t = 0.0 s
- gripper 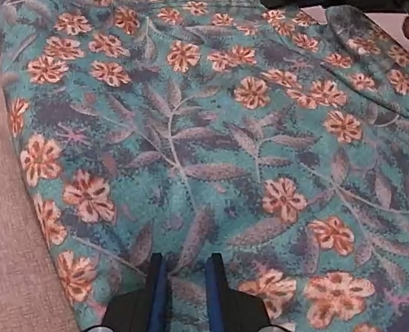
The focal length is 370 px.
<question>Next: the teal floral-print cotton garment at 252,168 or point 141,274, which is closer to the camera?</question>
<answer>Point 141,274.</answer>
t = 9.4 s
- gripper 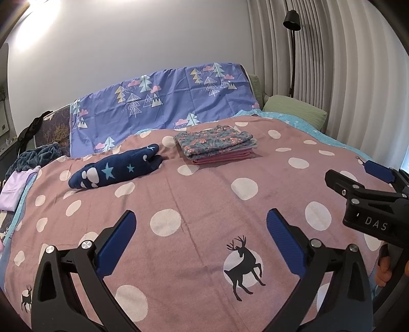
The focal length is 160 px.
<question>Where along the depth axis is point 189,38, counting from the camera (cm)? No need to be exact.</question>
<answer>Approx. 104 cm.</answer>
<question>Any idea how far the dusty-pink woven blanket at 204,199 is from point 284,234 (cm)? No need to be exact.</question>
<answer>Approx. 27 cm.</answer>
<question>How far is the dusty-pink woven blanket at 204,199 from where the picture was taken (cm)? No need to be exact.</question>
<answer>Approx. 35 cm.</answer>
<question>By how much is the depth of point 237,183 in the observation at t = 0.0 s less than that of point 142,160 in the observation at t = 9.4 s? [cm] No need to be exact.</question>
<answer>34 cm.</answer>
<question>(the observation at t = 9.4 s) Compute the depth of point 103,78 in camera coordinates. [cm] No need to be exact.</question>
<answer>Approx. 95 cm.</answer>
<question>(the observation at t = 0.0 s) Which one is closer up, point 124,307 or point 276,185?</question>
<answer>Point 124,307.</answer>
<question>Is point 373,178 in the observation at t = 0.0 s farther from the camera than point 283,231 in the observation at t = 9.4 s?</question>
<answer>Yes.</answer>
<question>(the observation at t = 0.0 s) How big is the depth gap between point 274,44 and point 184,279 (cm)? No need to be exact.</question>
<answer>Approx. 10 cm.</answer>
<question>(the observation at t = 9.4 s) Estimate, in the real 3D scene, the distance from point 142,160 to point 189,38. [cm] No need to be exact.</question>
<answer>Approx. 125 cm.</answer>
